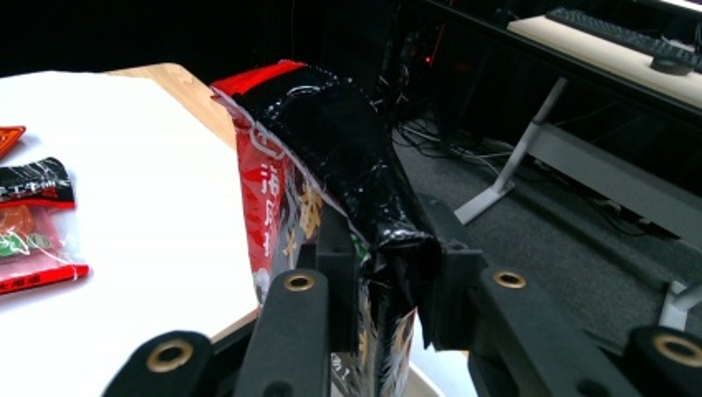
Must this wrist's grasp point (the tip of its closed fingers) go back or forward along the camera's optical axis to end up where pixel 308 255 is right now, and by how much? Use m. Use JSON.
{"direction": "back", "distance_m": 0.028}

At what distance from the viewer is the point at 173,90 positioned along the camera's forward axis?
546 millimetres

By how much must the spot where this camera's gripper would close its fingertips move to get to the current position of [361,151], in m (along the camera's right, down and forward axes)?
(-0.006, -0.019, -0.020)

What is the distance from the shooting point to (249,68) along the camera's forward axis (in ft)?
5.03

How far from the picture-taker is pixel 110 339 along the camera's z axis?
262 millimetres

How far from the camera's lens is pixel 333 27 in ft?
4.83

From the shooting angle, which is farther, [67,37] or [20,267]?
[67,37]

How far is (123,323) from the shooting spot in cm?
27.2

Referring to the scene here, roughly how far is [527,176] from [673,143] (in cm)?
57.2

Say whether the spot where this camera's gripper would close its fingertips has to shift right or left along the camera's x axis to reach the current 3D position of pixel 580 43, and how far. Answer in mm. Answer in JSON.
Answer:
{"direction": "right", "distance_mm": 596}

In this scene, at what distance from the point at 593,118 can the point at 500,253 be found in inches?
30.59

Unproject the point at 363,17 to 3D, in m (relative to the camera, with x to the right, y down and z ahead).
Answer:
(0.051, -0.711, 1.407)

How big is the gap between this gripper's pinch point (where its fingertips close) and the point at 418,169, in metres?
1.62

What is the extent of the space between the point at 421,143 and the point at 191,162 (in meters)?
1.57

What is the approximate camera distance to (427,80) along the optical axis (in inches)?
76.84

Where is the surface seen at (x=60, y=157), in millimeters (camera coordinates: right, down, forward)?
(-314, -44, 386)

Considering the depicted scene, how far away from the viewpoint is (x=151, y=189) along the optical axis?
0.38 meters

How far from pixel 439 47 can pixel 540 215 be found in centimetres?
97.6

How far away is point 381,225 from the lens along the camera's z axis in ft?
0.26

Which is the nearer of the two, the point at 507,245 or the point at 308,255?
the point at 308,255

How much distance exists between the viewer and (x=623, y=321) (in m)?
1.26

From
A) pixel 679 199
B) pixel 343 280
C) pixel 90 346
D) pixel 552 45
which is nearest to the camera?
pixel 343 280

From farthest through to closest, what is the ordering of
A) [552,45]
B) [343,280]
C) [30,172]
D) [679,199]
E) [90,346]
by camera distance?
1. [679,199]
2. [552,45]
3. [30,172]
4. [90,346]
5. [343,280]

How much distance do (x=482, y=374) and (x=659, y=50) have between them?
4.311 ft

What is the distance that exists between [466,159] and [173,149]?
162.7 centimetres

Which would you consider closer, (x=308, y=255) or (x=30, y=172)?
(x=308, y=255)

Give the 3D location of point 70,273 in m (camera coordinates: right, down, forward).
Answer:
(-0.221, 0.060, 0.282)
